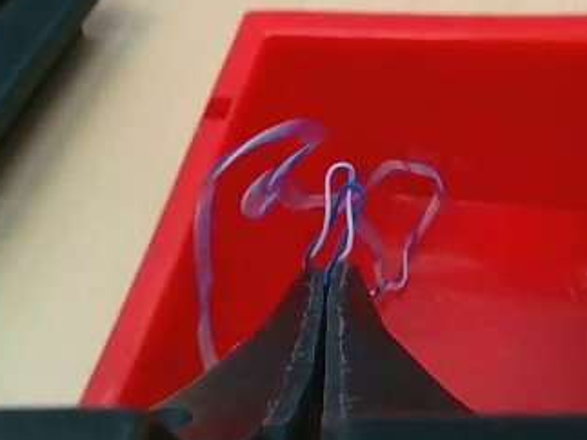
- Hey, which is nearer the camera, the point at [48, 155] or the point at [544, 406]?
- the point at [544, 406]
- Hey, which is nearer the camera, the point at [24, 390] or the point at [186, 330]?
- the point at [186, 330]
- Hey, which is nearer the camera, the point at [431, 410] or the point at [253, 242]?
- the point at [431, 410]
- What depth does the camera see the point at [404, 119] at? I need it in meters.
- ~0.207 m
